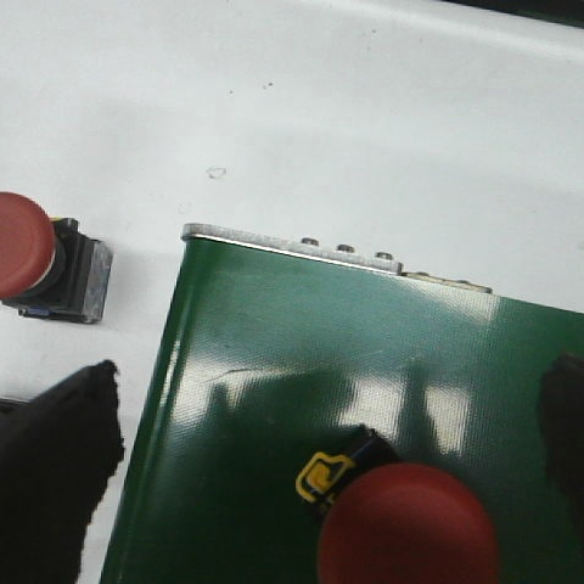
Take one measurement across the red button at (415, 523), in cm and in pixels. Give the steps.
Actual size ≈ 4.1 cm
Edge pixels: (324, 523), (490, 523)
Size in the image = 490 - 324 = 166 px
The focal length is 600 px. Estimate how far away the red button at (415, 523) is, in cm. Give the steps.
Depth = focal length * actual size / size in the image = 600 * 4.1 / 166 = 14.8 cm
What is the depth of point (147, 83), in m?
0.300
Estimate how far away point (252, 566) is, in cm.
18.9
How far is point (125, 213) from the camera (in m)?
0.284
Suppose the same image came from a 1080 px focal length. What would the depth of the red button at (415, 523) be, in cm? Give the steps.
Depth = focal length * actual size / size in the image = 1080 * 4.1 / 166 = 26.7 cm
